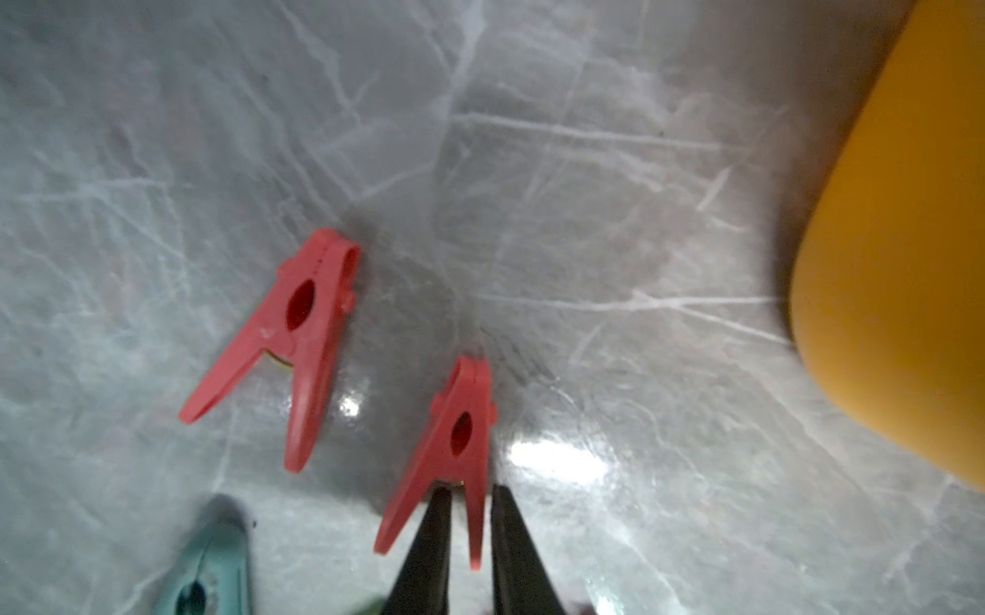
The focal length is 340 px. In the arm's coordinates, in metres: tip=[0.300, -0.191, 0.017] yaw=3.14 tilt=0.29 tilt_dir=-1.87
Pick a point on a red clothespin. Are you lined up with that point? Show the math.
Red clothespin: at (295, 323)
Spot straight below the gripper: (477, 503)
Gap right in the image ≈ -0.041 m
Gap up in the image ≈ 0.051 m
Image right, in the arm's axes = (cos(yaw), sin(yaw)) = (cos(3.14), sin(3.14)) = (-1.000, 0.002)
Image up, in the arm's axes = (-sin(yaw), cos(yaw)) = (-0.002, -1.000)
Move = gap right × image right + gap up × image up = -0.041 × (-1.000, 0.002) + 0.051 × (-0.002, -1.000) = (0.041, -0.051) m
Goal = tip + move = (0.300, -0.191) + (0.041, -0.051) = (0.341, -0.242) m
Distance to move = √(0.041² + (-0.051)²) = 0.065 m
Lined up (within 0.02 m)? 0.065 ≥ 0.02, so no
